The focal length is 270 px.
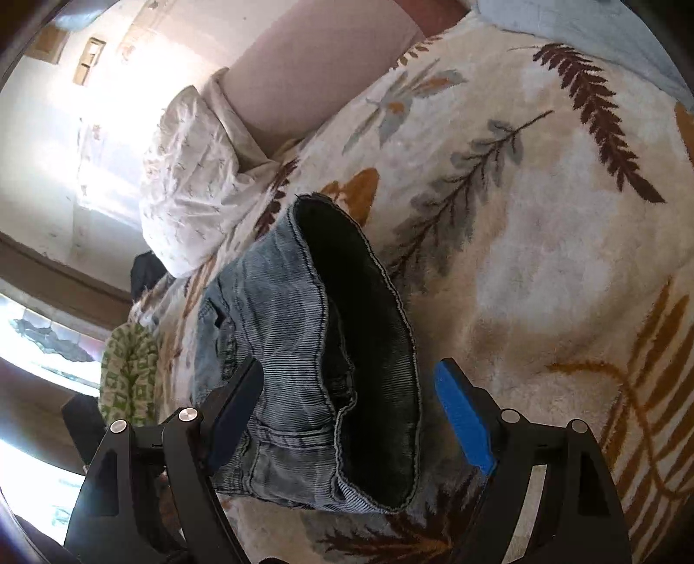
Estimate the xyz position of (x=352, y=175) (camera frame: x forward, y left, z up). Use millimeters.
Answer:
(247, -8, 112)

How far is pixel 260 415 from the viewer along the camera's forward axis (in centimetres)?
14.6

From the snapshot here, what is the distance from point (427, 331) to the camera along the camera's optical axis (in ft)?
0.476

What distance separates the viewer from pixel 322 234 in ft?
0.500

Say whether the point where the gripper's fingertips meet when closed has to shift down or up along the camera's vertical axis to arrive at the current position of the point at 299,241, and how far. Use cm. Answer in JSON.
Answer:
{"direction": "up", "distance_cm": 6.1}

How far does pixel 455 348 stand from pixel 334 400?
0.227 ft

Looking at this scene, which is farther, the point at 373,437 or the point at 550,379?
the point at 373,437

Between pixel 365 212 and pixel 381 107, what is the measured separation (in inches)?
6.51

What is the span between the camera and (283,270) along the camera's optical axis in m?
0.144

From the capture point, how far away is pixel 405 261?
6.79 inches

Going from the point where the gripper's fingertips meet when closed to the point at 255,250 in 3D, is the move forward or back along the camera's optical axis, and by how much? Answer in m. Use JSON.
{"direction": "forward", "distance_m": 0.026}

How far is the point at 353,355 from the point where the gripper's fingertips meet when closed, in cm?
1.6

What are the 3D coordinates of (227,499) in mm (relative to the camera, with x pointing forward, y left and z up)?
(207, 131, -235)

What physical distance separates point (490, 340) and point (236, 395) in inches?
4.57

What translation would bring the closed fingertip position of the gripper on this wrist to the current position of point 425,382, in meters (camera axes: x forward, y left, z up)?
(0.004, -0.043, -0.014)

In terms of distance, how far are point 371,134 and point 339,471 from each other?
0.970ft

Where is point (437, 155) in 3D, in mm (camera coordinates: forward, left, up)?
(180, -71, 104)

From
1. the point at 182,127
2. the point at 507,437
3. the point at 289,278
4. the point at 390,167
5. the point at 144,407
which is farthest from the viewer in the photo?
the point at 144,407

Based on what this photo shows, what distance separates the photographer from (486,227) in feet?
0.448

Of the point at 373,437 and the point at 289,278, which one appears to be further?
the point at 289,278

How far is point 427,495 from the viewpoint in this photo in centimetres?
10.2

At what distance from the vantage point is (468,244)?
14.3 centimetres

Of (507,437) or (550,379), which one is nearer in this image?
(507,437)

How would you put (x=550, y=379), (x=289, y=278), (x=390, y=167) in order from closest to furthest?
(x=550, y=379), (x=289, y=278), (x=390, y=167)

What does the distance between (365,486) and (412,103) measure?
1.054ft

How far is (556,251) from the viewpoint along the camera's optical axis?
102mm

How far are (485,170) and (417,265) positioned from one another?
8.1 centimetres
